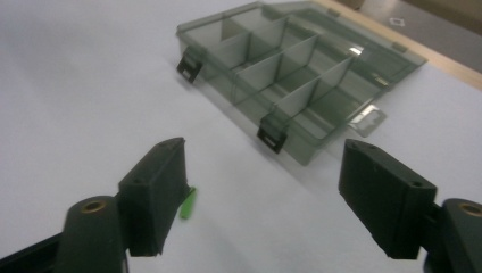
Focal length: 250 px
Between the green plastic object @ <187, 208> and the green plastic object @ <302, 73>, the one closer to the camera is the green plastic object @ <187, 208>.
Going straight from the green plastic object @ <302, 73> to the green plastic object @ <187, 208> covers 176mm.
